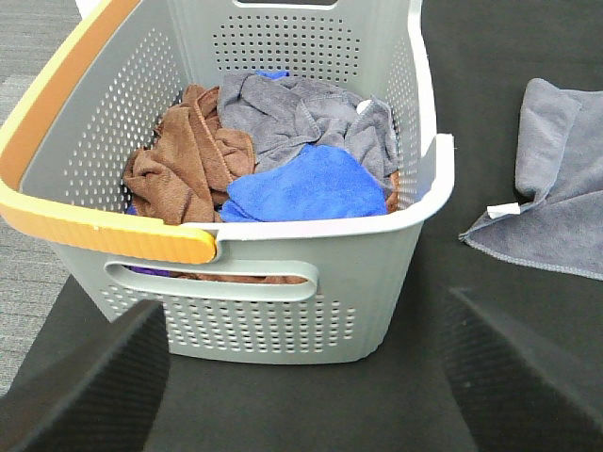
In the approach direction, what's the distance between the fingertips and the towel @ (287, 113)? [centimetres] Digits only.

39.0

